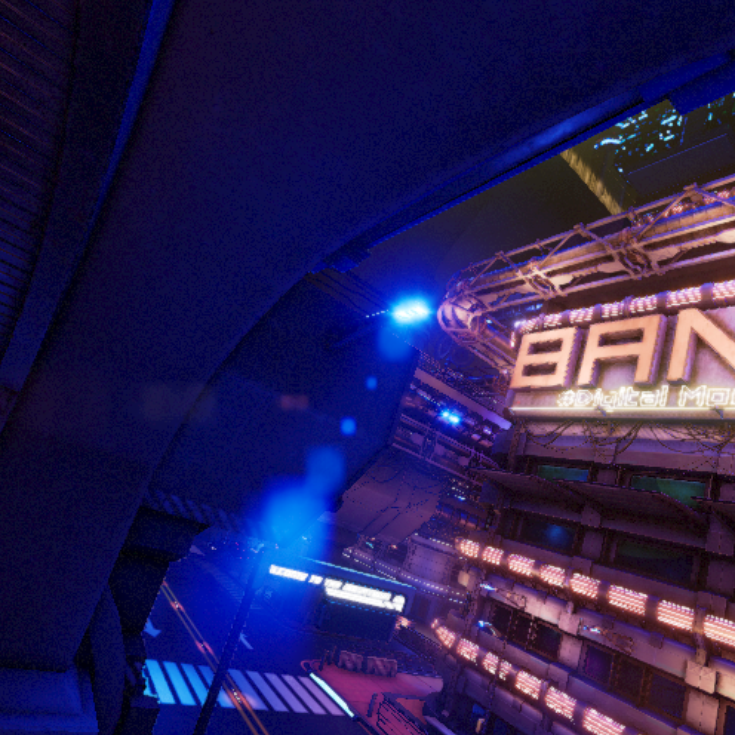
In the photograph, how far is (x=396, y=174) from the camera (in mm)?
4814

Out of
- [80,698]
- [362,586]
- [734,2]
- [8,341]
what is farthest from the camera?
[362,586]

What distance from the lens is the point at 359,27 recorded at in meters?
3.54

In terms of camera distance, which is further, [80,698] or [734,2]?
[80,698]

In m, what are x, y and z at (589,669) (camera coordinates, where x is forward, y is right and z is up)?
(19.35, 9.39, -12.83)

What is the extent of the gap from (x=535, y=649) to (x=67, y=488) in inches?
845

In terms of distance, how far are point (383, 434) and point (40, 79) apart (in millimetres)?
9408

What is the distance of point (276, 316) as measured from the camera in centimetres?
1063

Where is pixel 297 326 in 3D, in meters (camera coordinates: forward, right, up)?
(10.90, -1.61, 0.90)

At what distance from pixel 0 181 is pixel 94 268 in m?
1.70

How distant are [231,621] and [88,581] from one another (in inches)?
984

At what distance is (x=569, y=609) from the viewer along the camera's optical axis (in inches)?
792

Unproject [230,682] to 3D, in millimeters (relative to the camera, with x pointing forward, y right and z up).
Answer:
(20765, -6331, -14549)

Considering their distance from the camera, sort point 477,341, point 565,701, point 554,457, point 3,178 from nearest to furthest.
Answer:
point 3,178 < point 565,701 < point 554,457 < point 477,341

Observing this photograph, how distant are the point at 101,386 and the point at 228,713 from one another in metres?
16.6

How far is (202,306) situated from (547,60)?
587cm

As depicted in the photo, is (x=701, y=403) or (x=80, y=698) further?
(x=701, y=403)

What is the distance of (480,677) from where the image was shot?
22.0m

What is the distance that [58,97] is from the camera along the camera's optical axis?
4.37 metres

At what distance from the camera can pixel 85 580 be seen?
27.4 feet

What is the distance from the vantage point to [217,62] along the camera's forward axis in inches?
168

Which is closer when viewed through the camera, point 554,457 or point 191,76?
point 191,76

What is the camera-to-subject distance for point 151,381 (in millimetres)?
8562
